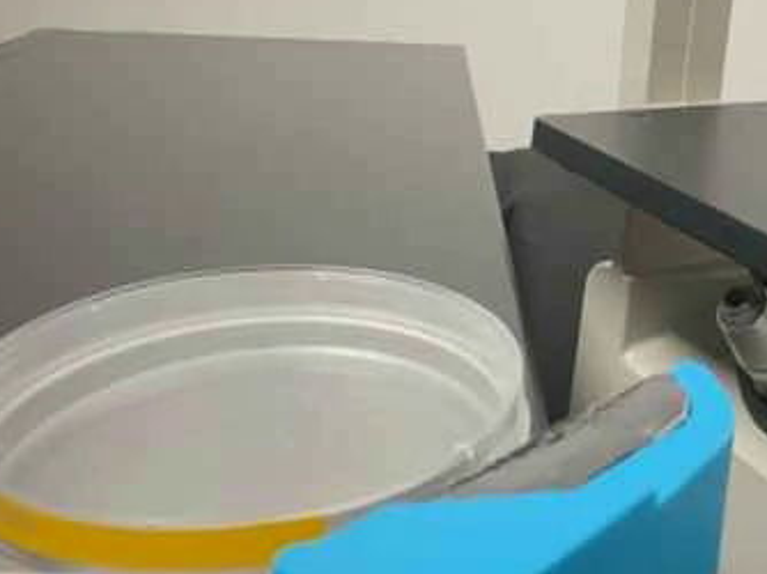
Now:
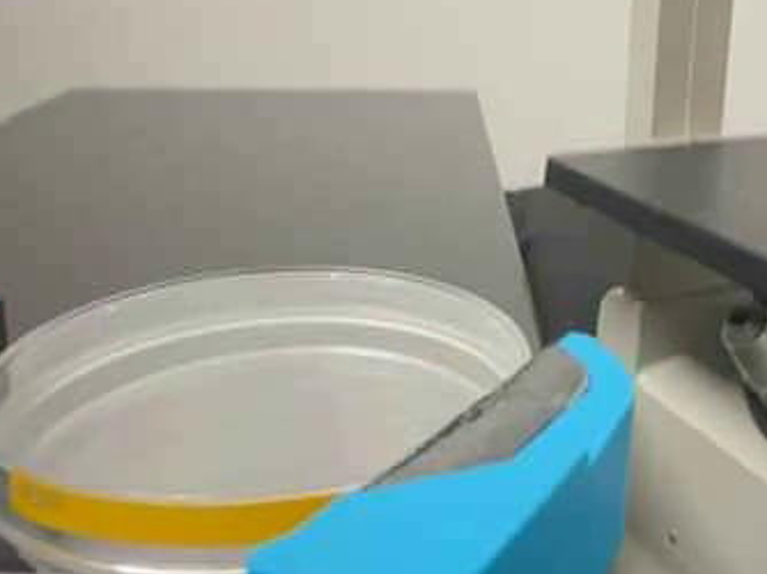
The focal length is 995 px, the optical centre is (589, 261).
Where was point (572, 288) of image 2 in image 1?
[556, 259]
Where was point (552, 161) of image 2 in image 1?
[540, 123]
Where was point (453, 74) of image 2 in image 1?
[443, 30]
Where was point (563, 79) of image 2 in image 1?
[557, 39]
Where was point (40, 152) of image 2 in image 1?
out of view
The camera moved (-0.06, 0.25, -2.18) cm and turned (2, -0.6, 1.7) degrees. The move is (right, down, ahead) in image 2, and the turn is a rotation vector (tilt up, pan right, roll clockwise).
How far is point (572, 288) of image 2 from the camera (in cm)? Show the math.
Match in image 1: (556, 259)
Lens distortion: small
Corrected for the turn = (556, 259) rotated by (-2, 0.6, -1.7) degrees = (567, 295)
Shift in y = 295 - 288 = 7 px, too small to triangulate
Depth by eye ≈ 67.1 cm
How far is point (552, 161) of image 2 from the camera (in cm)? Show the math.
Match in image 1: (540, 123)
Lens distortion: small
Corrected for the turn = (540, 123) rotated by (-2, 0.6, -1.7) degrees = (547, 160)
Shift in x = 547 - 552 = -5 px, too small to triangulate
Depth by eye ≈ 36.7 cm
